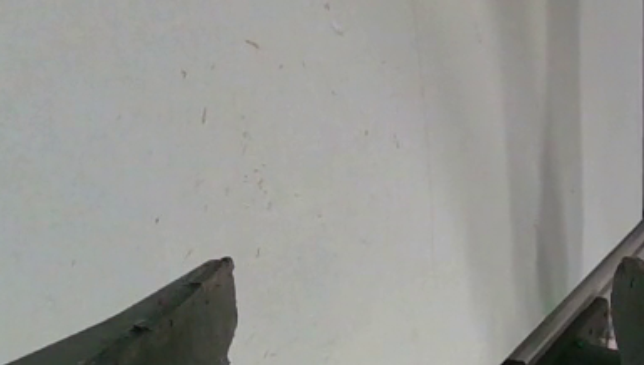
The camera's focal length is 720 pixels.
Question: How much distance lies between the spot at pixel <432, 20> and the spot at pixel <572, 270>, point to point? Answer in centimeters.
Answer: 31.0 cm

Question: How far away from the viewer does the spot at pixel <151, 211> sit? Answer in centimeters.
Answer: 26.1 cm

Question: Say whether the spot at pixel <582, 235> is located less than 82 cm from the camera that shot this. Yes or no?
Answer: yes

